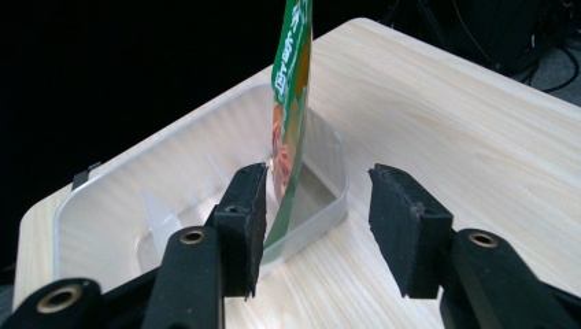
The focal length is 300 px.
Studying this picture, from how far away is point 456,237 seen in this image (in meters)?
0.067

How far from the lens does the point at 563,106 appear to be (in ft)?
1.010

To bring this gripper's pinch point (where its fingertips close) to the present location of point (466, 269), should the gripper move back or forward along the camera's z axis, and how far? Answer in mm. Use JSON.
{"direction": "back", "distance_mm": 53}

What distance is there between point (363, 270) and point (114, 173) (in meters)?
0.246

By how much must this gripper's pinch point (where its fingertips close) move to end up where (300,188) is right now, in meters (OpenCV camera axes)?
(0.003, 0.020, 0.213)

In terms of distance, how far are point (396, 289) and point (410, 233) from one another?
0.643 feet

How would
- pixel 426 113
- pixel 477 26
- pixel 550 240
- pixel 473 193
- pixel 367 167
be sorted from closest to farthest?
pixel 550 240, pixel 473 193, pixel 367 167, pixel 426 113, pixel 477 26

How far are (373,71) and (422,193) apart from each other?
1.224ft

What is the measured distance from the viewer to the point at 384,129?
1.141 feet

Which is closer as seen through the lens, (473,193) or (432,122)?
(473,193)

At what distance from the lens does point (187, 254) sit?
0.062m

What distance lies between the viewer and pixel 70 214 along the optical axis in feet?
0.871

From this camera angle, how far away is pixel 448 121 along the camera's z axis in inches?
13.08

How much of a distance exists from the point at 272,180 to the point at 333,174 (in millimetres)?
84

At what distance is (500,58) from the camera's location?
115.4 cm

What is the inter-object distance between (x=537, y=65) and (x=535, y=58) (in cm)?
8.4

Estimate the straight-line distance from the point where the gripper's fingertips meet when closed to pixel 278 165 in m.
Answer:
0.131

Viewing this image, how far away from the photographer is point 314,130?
273mm

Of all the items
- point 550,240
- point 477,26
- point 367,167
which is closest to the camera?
point 550,240

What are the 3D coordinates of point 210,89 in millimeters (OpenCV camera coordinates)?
(-266, -248, 991)

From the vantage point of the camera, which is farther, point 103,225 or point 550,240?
point 103,225

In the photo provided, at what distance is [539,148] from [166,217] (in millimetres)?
389

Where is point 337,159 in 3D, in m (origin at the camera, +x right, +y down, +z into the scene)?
(0.041, -0.004, 0.256)

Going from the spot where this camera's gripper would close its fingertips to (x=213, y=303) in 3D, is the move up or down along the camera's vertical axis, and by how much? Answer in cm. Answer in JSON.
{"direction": "down", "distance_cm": 1.7}

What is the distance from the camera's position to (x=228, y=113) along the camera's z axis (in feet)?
1.008

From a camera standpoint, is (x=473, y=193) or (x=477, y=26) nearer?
(x=473, y=193)

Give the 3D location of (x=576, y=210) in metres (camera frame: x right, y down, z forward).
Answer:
(0.235, 0.038, 0.244)
